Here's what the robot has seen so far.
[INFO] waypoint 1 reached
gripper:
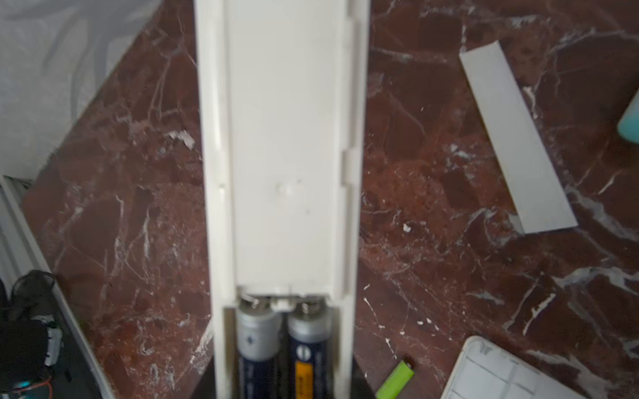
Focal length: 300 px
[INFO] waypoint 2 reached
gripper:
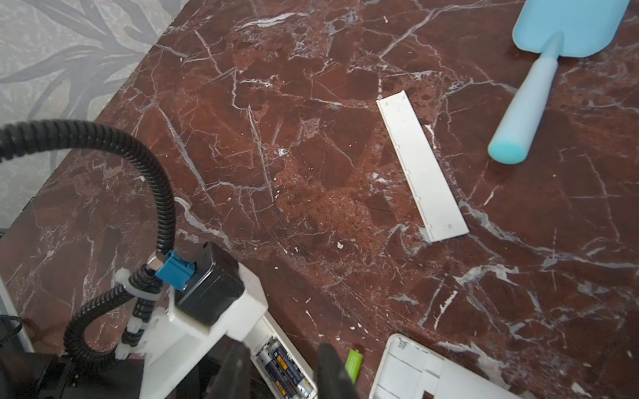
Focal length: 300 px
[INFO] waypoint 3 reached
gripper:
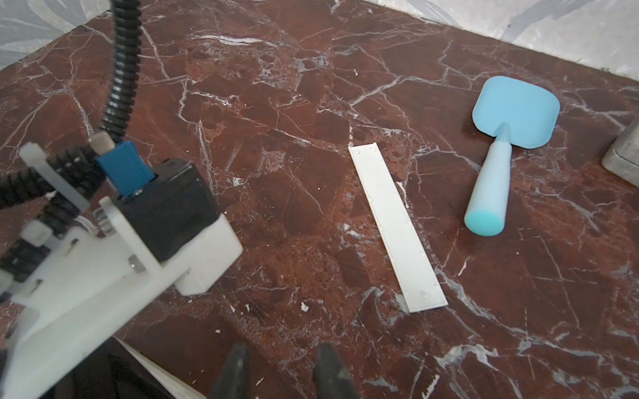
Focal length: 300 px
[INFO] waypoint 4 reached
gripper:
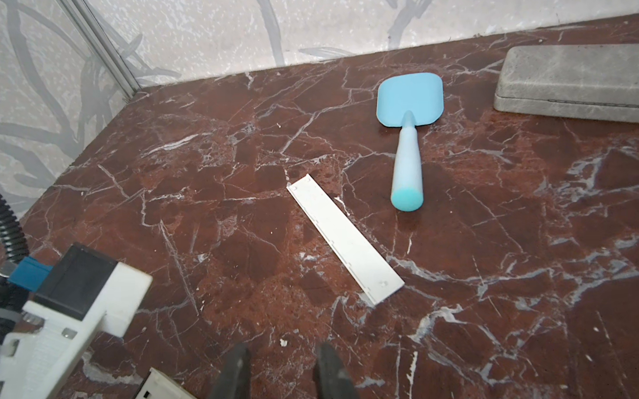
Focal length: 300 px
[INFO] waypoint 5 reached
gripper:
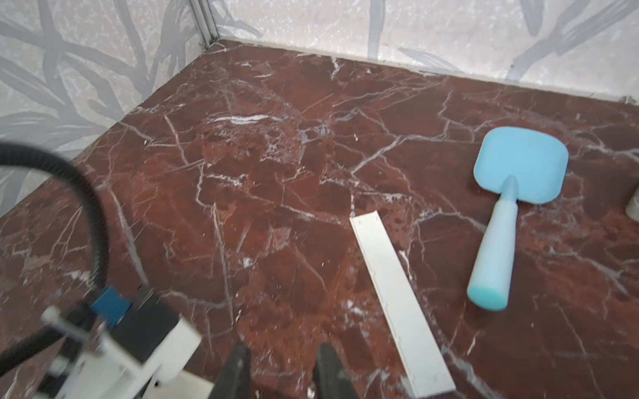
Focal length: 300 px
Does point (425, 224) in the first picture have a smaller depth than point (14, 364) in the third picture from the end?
no

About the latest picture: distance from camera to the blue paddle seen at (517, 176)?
12.7 inches

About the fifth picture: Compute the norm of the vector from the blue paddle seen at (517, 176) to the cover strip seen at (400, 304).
6.8 inches

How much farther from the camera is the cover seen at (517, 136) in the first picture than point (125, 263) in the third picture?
5.6 inches

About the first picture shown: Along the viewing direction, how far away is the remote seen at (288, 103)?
2.0 inches

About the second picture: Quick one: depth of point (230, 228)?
12.5 inches

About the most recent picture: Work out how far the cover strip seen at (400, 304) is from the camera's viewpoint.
10.5 inches

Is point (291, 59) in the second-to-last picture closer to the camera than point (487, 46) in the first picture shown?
no

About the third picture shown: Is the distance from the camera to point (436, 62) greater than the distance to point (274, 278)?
yes

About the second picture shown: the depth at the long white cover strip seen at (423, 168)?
11.3 inches

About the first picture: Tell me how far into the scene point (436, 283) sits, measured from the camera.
9.3 inches

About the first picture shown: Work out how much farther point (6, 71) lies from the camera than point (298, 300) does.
12.5 inches

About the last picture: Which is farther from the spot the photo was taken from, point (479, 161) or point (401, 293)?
point (479, 161)

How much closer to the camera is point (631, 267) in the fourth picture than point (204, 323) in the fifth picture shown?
1.6 inches

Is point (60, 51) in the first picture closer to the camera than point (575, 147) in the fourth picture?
no

